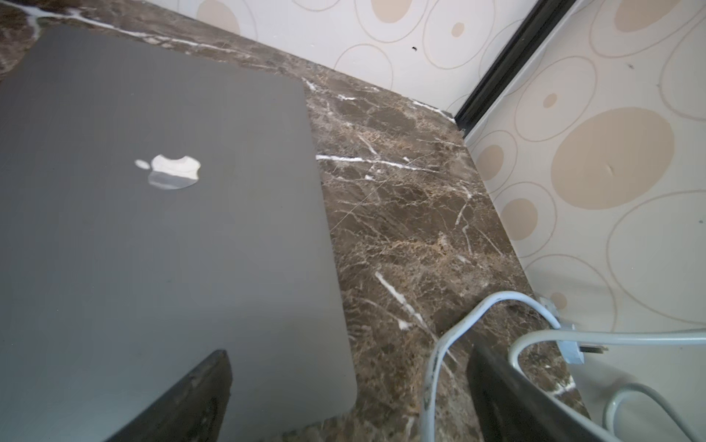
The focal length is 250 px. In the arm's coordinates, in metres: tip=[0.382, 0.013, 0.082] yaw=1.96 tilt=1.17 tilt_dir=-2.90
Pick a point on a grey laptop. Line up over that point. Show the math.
Grey laptop: at (163, 260)
Where the gripper would land: (317, 382)
Error right in the picture ~ -0.096 m
Error up in the picture ~ 0.050 m
Picture right, in the arm's axes = (cos(yaw), sin(yaw)) = (cos(1.96), sin(1.96)) = (-0.379, 0.925)
Picture up, in the arm's axes = (-sin(yaw), cos(yaw)) = (-0.925, -0.379)
Move = error right * picture right + error up * picture up = -0.096 * (-0.379, 0.925) + 0.050 * (-0.925, -0.379) = (-0.010, -0.108) m
Target = tip + move = (0.382, 0.013) + (-0.010, -0.108) = (0.372, -0.095) m
Distance to move = sqrt((-0.010)**2 + (-0.108)**2) = 0.108 m
Already lined up (within 0.02 m)? 0.108 >= 0.02, so no
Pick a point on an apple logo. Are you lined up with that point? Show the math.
Apple logo: at (175, 174)
Where the gripper would land: (317, 382)
Error right in the picture ~ -0.115 m
Error up in the picture ~ 0.110 m
Picture right, in the arm's axes = (cos(yaw), sin(yaw)) = (cos(1.96), sin(1.96)) = (-0.379, 0.925)
Picture up, in the arm's axes = (-sin(yaw), cos(yaw)) = (-0.925, -0.379)
Move = error right * picture right + error up * picture up = -0.115 * (-0.379, 0.925) + 0.110 * (-0.925, -0.379) = (-0.058, -0.148) m
Target = tip + move = (0.382, 0.013) + (-0.058, -0.148) = (0.324, -0.135) m
Distance to move = sqrt((-0.058)**2 + (-0.148)**2) = 0.159 m
Lined up (within 0.02 m)? 0.159 >= 0.02, so no
